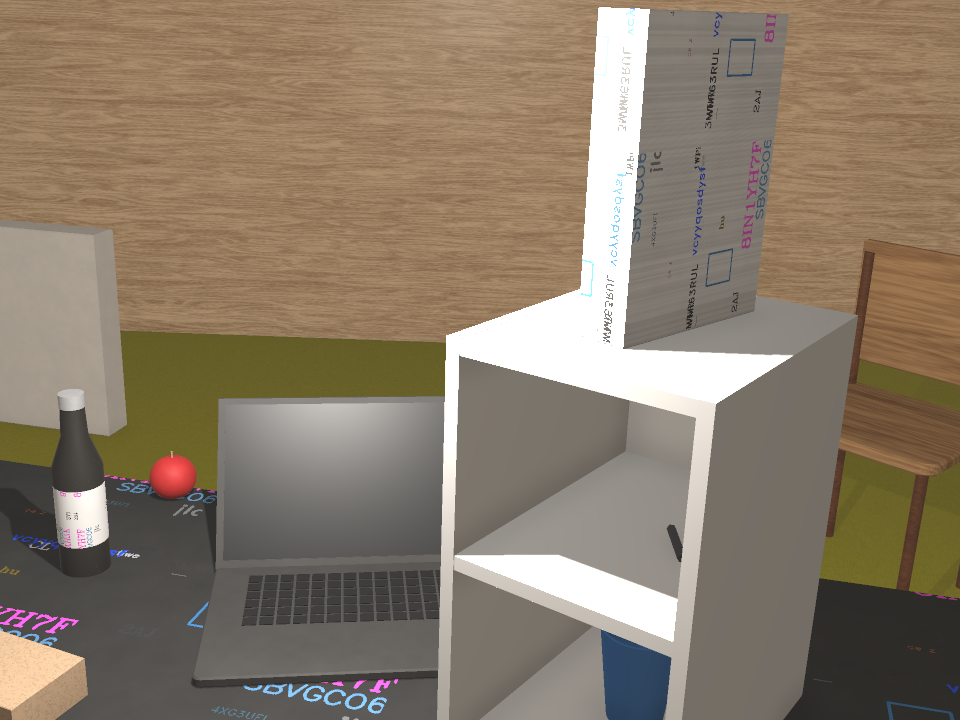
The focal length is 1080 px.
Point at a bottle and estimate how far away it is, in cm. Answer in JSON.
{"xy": [79, 493], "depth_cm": 130.0}
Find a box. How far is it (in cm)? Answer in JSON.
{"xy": [677, 169], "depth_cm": 88.4}
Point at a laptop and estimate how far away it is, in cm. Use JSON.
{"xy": [325, 541], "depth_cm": 136.4}
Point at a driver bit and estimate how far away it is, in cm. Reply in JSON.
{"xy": [675, 541], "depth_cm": 99.3}
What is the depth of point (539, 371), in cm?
86.5
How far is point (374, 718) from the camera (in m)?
1.091
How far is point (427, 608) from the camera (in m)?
1.268
